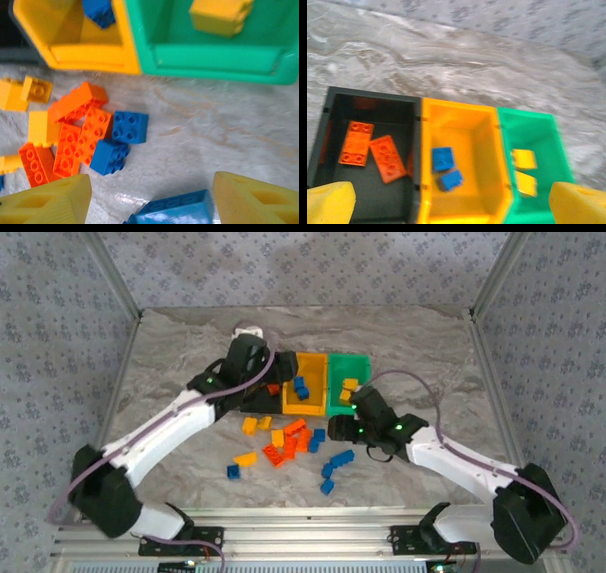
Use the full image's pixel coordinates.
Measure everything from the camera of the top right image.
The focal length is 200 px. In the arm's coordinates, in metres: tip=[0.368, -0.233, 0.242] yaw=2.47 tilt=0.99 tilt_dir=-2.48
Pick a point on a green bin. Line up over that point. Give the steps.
Green bin: at (531, 127)
Spot straight below the gripper: (400, 215)
Error right in the image ≈ 0.218 m
Error up in the image ≈ 0.149 m
Image right, in the arm's axes = (cos(yaw), sin(yaw)) = (cos(2.47), sin(2.47)) = (-0.783, 0.622)
Image up, in the arm's axes = (-sin(yaw), cos(yaw)) = (-0.622, -0.783)
Move = error right * image right + error up * image up = 0.218 * (-0.783, 0.622) + 0.149 * (-0.622, -0.783) = (-0.263, 0.019) m
Goal = tip + move = (0.368, -0.233) + (-0.263, 0.019) = (0.105, -0.214) m
Length of the move = sqrt((-0.263)^2 + 0.019^2) = 0.264 m
Lined up before moving (within 0.02 m)? 0.264 >= 0.02, so no
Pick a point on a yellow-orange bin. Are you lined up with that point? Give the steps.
Yellow-orange bin: at (459, 112)
Spot straight below the gripper: (400, 215)
Error right in the image ≈ 0.067 m
Error up in the image ≈ 0.144 m
Image right, in the arm's axes = (cos(yaw), sin(yaw)) = (cos(2.47), sin(2.47)) = (-0.783, 0.622)
Image up, in the arm's axes = (-sin(yaw), cos(yaw)) = (-0.622, -0.783)
Move = error right * image right + error up * image up = 0.067 * (-0.783, 0.622) + 0.144 * (-0.622, -0.783) = (-0.142, -0.071) m
Goal = tip + move = (0.368, -0.233) + (-0.142, -0.071) = (0.226, -0.304) m
Length of the move = sqrt((-0.142)^2 + (-0.071)^2) = 0.159 m
Lined up (within 0.02 m)? 0.159 >= 0.02, so no
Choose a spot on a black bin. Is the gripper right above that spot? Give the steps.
Black bin: at (332, 99)
Spot straight below the gripper: (400, 215)
Error right in the image ≈ -0.104 m
Error up in the image ≈ 0.122 m
Image right, in the arm's axes = (cos(yaw), sin(yaw)) = (cos(2.47), sin(2.47)) = (-0.783, 0.622)
Image up, in the arm's axes = (-sin(yaw), cos(yaw)) = (-0.622, -0.783)
Move = error right * image right + error up * image up = -0.104 * (-0.783, 0.622) + 0.122 * (-0.622, -0.783) = (0.006, -0.160) m
Goal = tip + move = (0.368, -0.233) + (0.006, -0.160) = (0.374, -0.393) m
Length of the move = sqrt(0.006^2 + (-0.160)^2) = 0.160 m
Lined up (within 0.02 m)? 0.160 >= 0.02, so no
